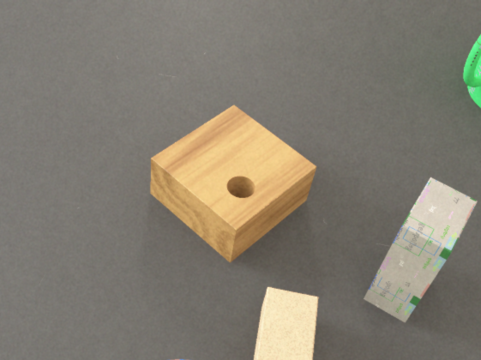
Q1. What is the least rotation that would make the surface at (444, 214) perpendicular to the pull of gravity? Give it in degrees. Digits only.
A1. 0

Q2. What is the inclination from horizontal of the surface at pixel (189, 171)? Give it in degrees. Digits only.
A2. 0

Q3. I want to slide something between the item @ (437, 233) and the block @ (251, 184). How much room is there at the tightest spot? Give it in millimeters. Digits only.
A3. 82

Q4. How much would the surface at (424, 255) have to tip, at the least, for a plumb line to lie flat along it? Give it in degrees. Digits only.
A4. 0

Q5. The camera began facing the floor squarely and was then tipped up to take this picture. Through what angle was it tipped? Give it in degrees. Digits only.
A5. 41

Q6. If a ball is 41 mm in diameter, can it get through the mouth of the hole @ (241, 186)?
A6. No

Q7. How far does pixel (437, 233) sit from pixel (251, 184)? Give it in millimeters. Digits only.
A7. 147

